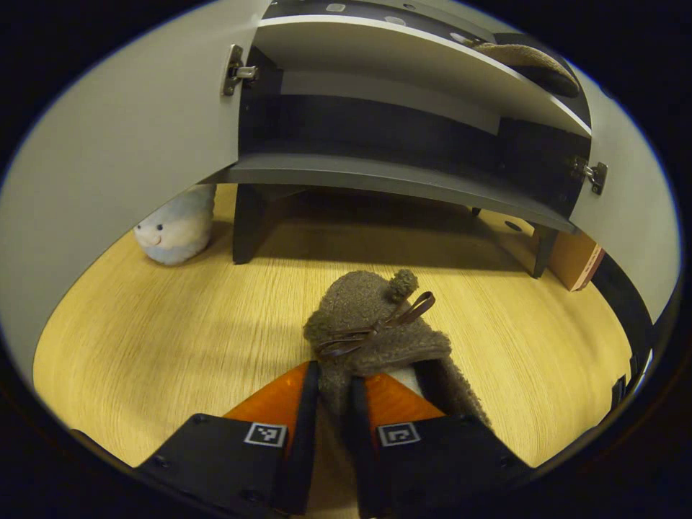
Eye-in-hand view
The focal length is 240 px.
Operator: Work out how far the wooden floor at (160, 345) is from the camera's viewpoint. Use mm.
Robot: Somewhere near 154 mm.
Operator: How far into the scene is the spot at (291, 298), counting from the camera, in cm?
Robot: 23.9 cm, roughly.
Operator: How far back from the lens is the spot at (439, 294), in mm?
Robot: Close to 273 mm.
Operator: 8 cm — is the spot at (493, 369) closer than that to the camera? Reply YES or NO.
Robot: NO.
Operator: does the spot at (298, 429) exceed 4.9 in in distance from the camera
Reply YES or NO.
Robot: NO.
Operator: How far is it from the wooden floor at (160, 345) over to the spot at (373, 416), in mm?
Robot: Somewhere around 208 mm.
